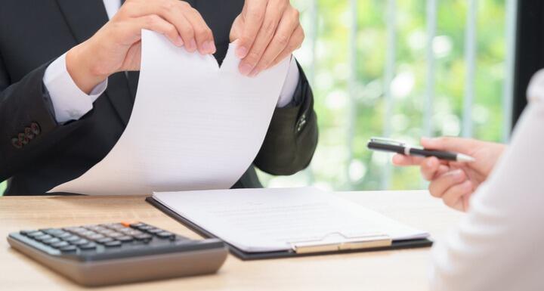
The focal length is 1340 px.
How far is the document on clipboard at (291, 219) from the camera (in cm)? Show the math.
Edge pixels: (152, 195), (427, 238)
Actual size ~ 29.9 cm
Apparent size = sqrt((427 - 152)**2 + (238 - 195)**2) = 278 px
Depth = focal length * actual size / apparent size = 1340 * 29.9 / 278 = 144.1 cm
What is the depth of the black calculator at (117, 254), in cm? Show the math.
Edge pixels: (33, 259), (225, 244)
Actual size ~ 17.9 cm
Apparent size = sqrt((225 - 33)**2 + (259 - 244)**2) = 193 px
Depth = focal length * actual size / apparent size = 1340 * 17.9 / 193 = 124.3 cm
